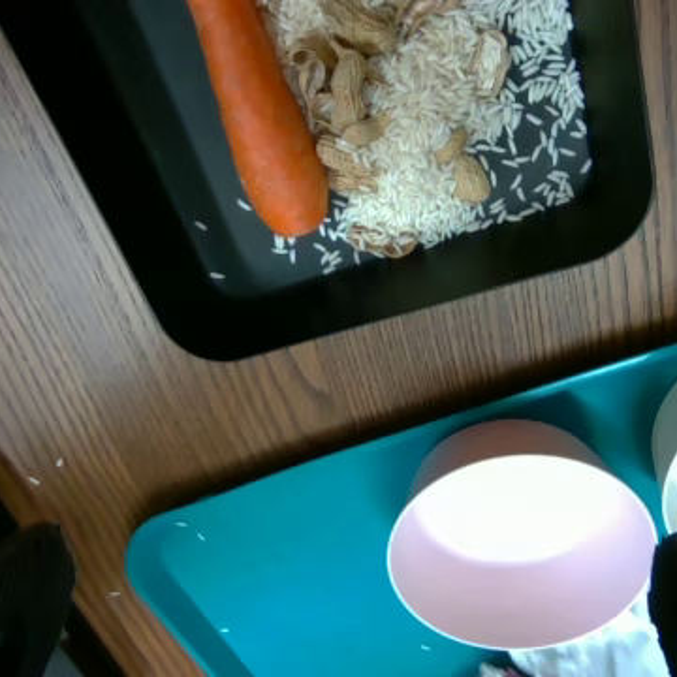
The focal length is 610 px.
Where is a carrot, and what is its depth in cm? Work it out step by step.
Location: (283, 177)
Edge pixels: (224, 125), (295, 99)
Apparent size = sqrt((295 - 224)^2 + (125 - 99)^2) = 76 px
Real size ≈ 2.7 cm
Distance from the camera = focal length * real size / apparent size = 610 * 2.7 / 76 = 21.7 cm
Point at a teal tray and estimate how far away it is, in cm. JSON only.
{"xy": [258, 563], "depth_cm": 34.9}
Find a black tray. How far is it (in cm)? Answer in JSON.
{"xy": [108, 53], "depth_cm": 22.7}
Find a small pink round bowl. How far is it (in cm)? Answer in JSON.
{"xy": [521, 536], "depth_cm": 32.2}
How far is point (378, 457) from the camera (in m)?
0.31
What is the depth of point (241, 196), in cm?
25.1
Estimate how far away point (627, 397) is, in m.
0.29
